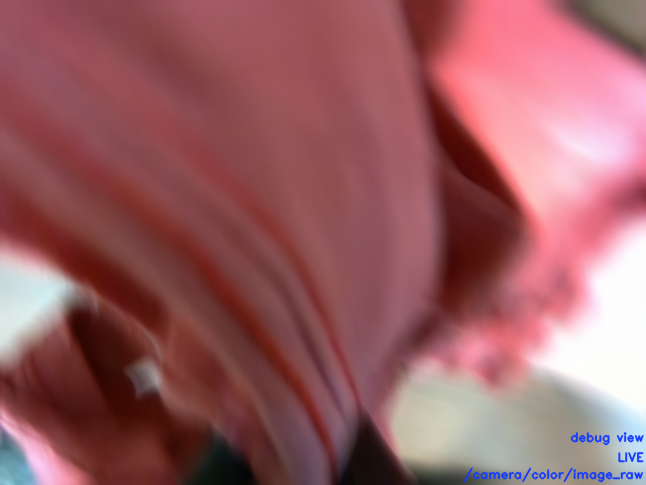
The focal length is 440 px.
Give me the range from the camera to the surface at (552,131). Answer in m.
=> 0.199 meters.
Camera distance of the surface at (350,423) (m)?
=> 0.070 meters.
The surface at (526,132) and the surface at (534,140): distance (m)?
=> 0.007 meters.
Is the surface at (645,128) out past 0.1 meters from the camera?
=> Yes.
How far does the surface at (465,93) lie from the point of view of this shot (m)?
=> 0.182 meters.
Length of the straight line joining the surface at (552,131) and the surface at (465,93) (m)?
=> 0.048 meters.
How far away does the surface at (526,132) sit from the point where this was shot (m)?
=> 0.198 meters.
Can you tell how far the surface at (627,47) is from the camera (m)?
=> 0.182 meters.
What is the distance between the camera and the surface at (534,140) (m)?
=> 0.202 meters.
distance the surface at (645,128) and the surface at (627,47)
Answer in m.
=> 0.039 meters.
